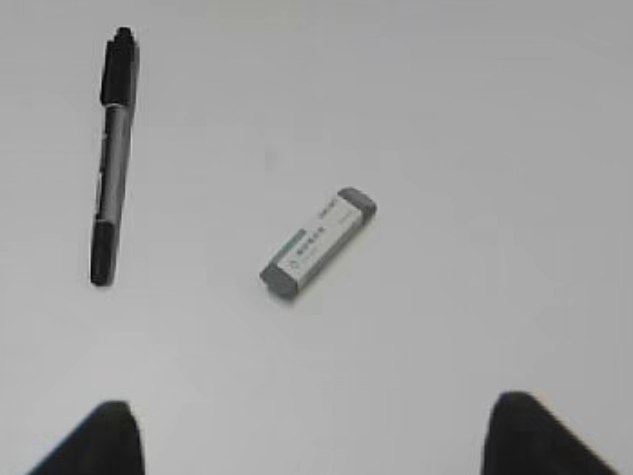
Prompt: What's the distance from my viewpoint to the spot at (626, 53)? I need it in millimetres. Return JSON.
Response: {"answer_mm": 442}

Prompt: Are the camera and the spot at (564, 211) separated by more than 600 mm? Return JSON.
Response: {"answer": false}

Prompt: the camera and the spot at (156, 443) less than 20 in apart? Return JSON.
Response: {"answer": true}

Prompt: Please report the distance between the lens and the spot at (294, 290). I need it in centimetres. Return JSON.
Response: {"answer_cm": 36.9}

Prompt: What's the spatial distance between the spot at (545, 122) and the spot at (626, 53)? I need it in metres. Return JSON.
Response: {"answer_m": 0.061}

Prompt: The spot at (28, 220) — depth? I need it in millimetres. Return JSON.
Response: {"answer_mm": 395}

